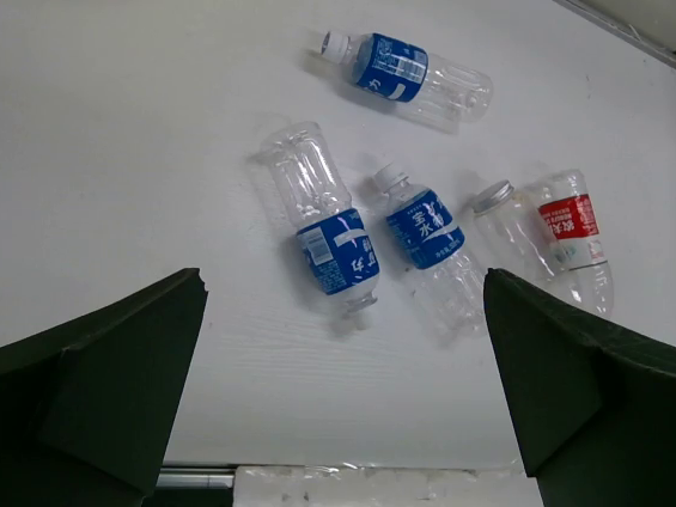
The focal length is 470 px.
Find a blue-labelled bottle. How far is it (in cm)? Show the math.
Pixel: (450, 276)
Edges: (400, 166), (471, 330)
Span in the image = √((471 - 400)² + (330 - 166)²) = 179 px
Real span ≈ 21.1 cm
Depth = focal length × real span / span in the image = 470 × 21.1 / 179 = 55.4 cm
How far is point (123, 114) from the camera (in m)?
0.43
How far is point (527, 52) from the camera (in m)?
0.70
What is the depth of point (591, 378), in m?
0.08
